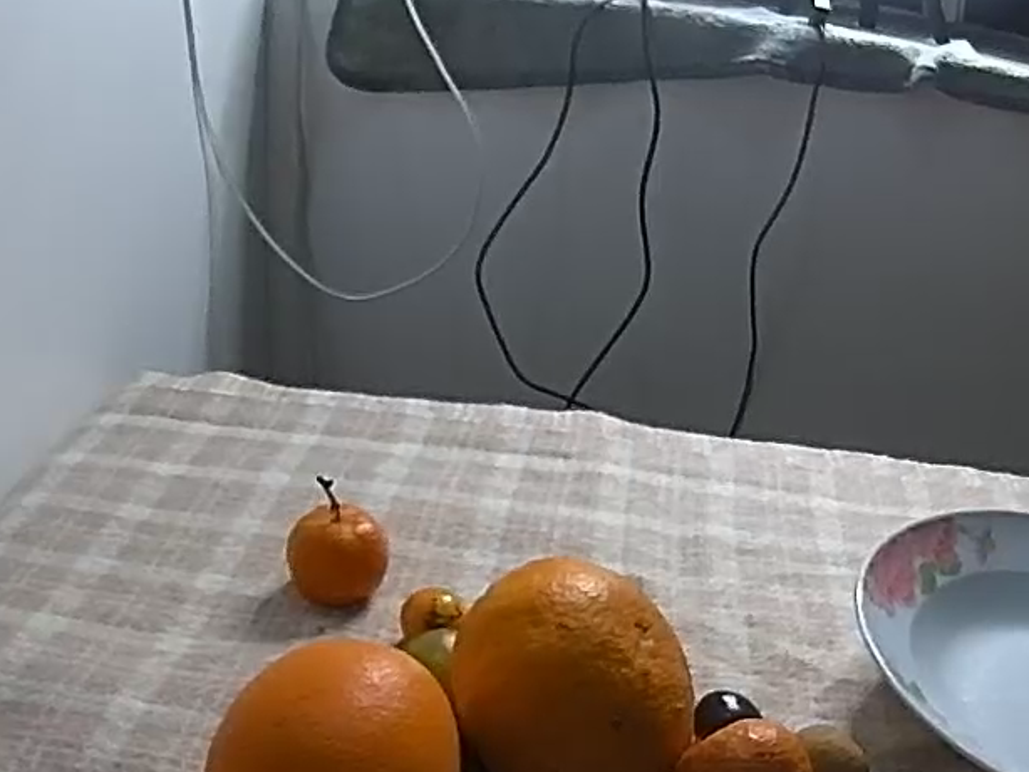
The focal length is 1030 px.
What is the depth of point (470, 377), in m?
0.778
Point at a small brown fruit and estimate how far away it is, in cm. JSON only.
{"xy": [835, 766], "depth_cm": 28.8}
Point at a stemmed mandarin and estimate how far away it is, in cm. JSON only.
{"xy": [336, 553], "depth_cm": 35.7}
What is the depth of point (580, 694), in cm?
26.9
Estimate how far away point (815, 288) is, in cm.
73.2
